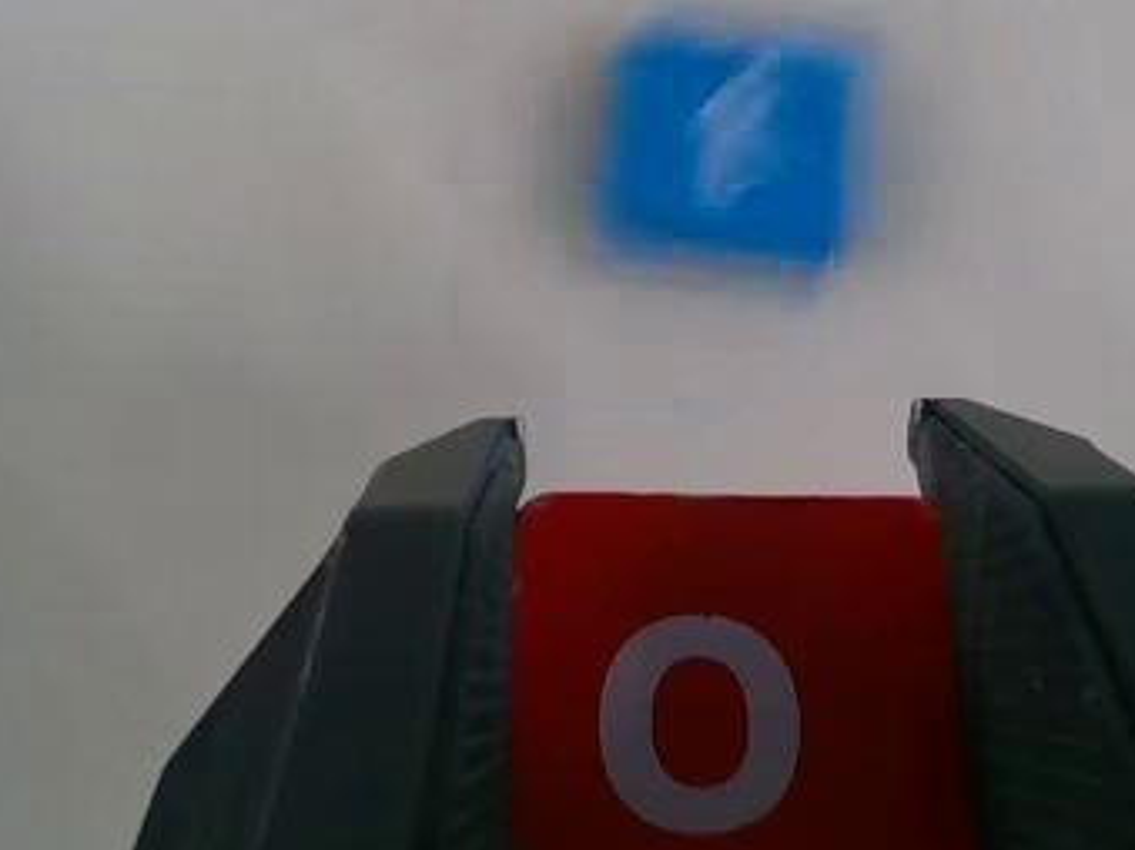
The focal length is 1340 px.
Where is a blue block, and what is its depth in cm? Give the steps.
Location: (728, 152)
Edges: (610, 127), (853, 154)
Size in the image = √((853 - 610)² + (154 - 127)²) = 244 px
Actual size ≈ 3.4 cm
Distance from the camera = focal length × actual size / size in the image = 1340 × 3.4 / 244 = 18.7 cm
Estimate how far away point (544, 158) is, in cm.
18.8
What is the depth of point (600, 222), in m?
0.184
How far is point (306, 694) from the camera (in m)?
0.065
